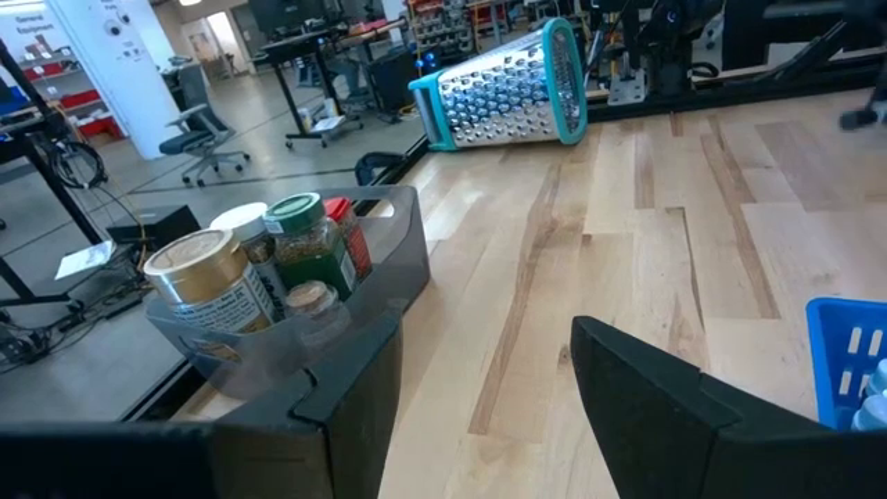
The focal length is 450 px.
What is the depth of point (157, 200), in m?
4.016
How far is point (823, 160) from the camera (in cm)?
42.7
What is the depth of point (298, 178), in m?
3.623
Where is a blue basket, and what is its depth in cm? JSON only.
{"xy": [848, 320], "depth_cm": 20.5}
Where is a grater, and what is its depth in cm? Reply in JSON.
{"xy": [506, 99], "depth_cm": 59.8}
